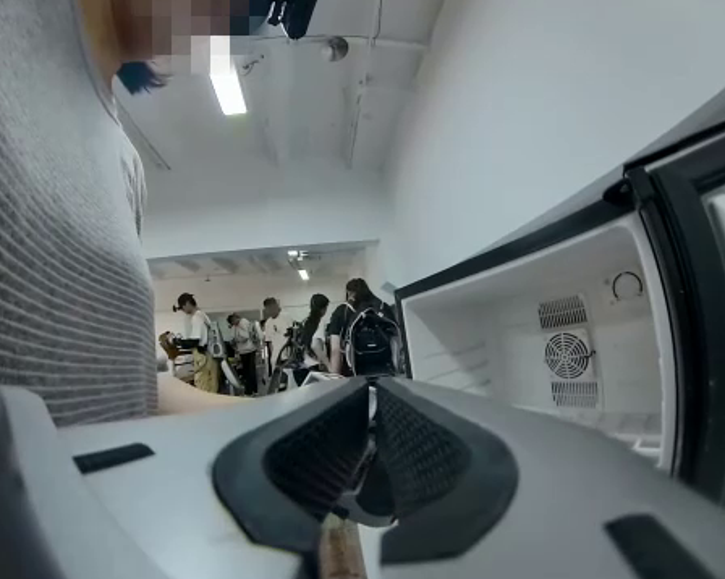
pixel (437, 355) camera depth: 1.5 feet
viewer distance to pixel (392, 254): 9.4 feet
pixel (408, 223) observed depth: 7.7 feet
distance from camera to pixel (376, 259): 9.9 feet
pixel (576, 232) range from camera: 0.6 feet
